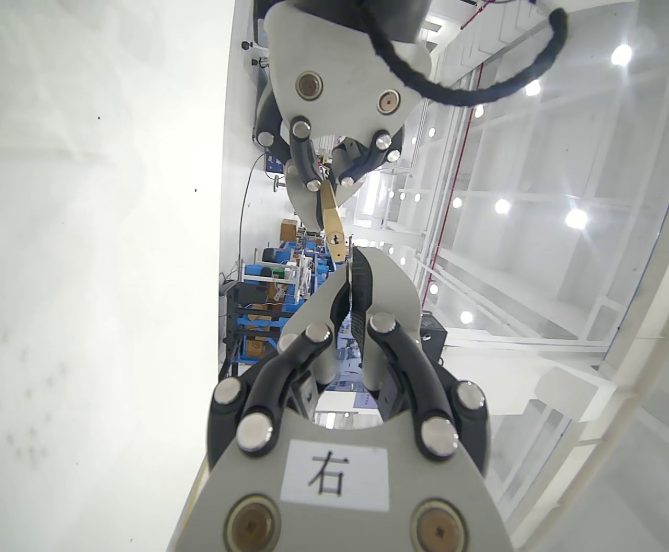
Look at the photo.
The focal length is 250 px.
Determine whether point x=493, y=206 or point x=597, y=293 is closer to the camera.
Point x=597, y=293
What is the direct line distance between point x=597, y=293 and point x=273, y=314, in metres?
Approx. 4.67 m
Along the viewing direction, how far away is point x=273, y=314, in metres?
Approx. 2.73 m
